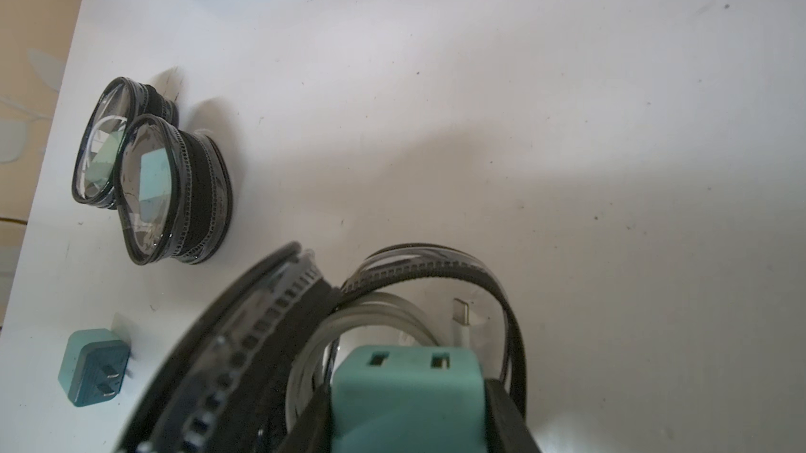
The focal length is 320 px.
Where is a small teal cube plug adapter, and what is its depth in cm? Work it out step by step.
Position in the image: (95, 359)
Opposite edges: (62, 360), (123, 376)
Apparent size = sqrt((123 - 62)^2 + (376 - 360)^2) = 63 px
True size: about 4.9 cm
Distance from the camera = focal length * true size / apparent size = 320 * 4.9 / 63 = 24.9 cm
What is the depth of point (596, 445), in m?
0.11
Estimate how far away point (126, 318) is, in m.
0.27
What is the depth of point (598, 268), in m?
0.12
